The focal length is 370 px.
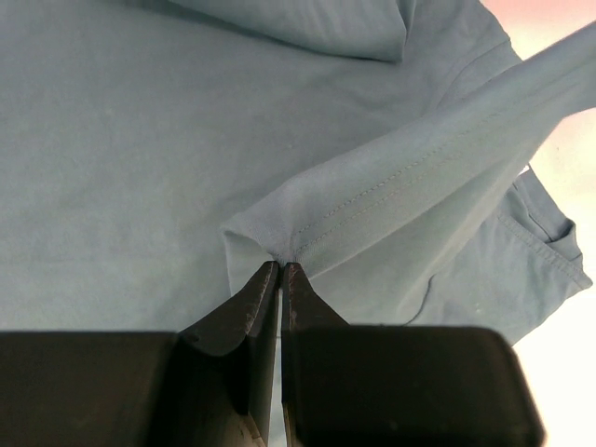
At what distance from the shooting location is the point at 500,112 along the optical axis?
0.157 meters

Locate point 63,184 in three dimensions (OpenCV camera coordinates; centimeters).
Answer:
(-12.5, -2.4, 19.5)

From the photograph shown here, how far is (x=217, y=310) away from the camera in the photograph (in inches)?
3.67

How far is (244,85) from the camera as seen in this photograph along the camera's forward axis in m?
0.227

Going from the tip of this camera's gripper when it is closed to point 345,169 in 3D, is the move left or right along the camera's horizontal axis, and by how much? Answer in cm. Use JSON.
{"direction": "right", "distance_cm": 2.6}

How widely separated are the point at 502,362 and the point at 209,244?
7.85 inches

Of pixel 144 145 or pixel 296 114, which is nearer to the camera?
pixel 144 145

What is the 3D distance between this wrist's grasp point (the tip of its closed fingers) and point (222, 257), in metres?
0.080

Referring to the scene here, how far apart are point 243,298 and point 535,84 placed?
15.5 cm

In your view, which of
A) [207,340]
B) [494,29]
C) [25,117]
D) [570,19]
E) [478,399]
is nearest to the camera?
[478,399]

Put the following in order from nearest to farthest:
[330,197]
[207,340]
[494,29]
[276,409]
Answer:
[207,340]
[330,197]
[276,409]
[494,29]

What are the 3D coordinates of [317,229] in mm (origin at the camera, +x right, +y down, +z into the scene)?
(9, 0, 146)

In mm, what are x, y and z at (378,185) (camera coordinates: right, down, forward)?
(34, -18, 149)

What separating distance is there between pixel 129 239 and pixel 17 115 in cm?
8.6

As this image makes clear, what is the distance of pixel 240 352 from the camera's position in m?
0.063

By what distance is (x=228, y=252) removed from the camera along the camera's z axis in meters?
0.216

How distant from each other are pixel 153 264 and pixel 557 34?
379 millimetres

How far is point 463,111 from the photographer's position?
150mm

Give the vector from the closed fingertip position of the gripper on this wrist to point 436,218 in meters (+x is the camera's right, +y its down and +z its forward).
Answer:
(0.077, -0.023, 0.034)

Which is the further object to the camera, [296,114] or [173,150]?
[296,114]

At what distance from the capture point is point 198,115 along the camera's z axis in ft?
0.715

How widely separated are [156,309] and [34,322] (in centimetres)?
6.1

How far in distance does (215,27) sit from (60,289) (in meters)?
0.177

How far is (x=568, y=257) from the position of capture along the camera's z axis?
30.9cm

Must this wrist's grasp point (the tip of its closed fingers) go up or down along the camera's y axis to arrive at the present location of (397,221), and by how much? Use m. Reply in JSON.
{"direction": "up", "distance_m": 0.021}

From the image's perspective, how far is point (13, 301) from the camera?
0.187 metres

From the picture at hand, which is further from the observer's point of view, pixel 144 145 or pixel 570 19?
pixel 570 19
